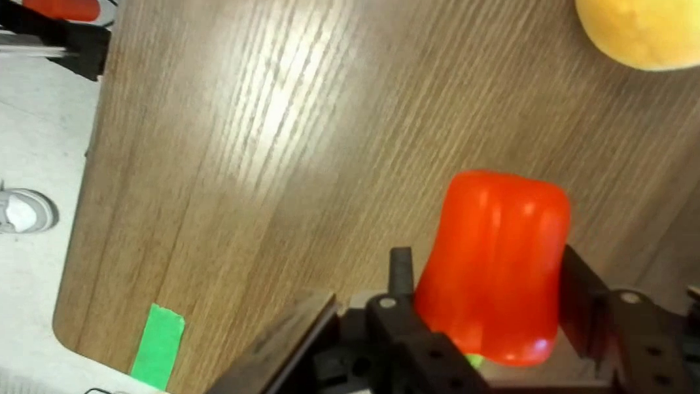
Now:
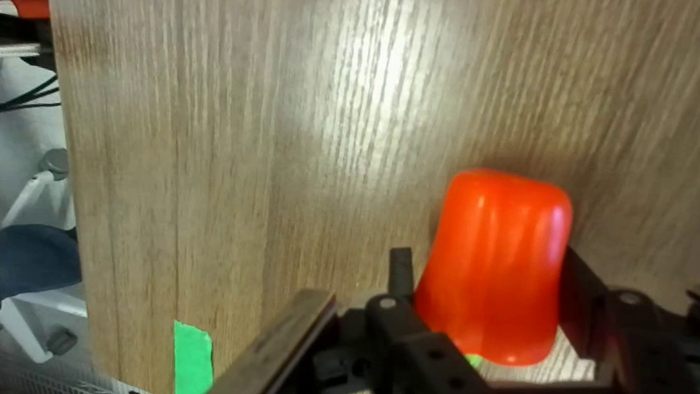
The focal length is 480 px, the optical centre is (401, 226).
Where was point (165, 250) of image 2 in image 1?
[163, 243]
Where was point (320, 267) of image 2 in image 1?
[300, 274]
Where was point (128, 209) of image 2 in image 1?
[136, 205]
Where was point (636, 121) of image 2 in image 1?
hidden
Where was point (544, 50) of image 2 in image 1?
[489, 158]
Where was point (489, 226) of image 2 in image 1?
moved
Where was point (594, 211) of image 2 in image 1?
hidden
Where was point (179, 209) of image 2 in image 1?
[187, 212]
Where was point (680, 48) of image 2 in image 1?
[565, 175]
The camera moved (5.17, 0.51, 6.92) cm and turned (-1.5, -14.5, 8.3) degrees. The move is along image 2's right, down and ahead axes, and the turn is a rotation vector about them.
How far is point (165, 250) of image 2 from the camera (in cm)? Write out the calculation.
In image 1: (163, 243)
Lens distortion: small
Corrected for the turn = (163, 243) rotated by (1.5, 14.5, -8.3) degrees = (303, 252)
Disparity in x = 303 - 165 = 138 px
Pixels from centre = 303 - 401 = -98 px
Depth = (focal length · move right - pixels from centre · move ahead) / disparity = (480 · 5.17 - (-98) · 6.92) / 138 = (2481.6 - (-678.16)) / 138 = 3159.76 / 138 = 22.9 cm
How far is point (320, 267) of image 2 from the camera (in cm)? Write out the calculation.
In image 1: (300, 274)
Lens distortion: small
Corrected for the turn = (300, 274) rotated by (1.5, 14.5, -8.3) degrees = (430, 266)
Disparity in x = 430 - 320 = 110 px
Pixels from centre = 430 - 401 = 29 px
Depth = (focal length · move right - pixels from centre · move ahead) / disparity = (480 · 5.17 - 29 · 6.92) / 110 = (2481.6 - 200.68) / 110 = 2280.92 / 110 = 20.7 cm
